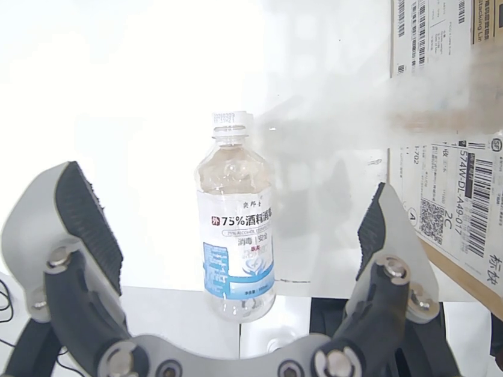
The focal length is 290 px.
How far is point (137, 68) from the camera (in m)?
0.27
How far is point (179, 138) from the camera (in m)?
0.28
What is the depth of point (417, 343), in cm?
7.4
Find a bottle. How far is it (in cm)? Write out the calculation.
Location: (231, 178)
Opposite edges: (228, 112), (245, 321)
Apparent size = sqrt((245 - 228)**2 + (321 - 112)**2) = 210 px
Real size ~ 17.6 cm
Distance from the camera = focal length * real size / apparent size = 290 * 17.6 / 210 = 24.3 cm
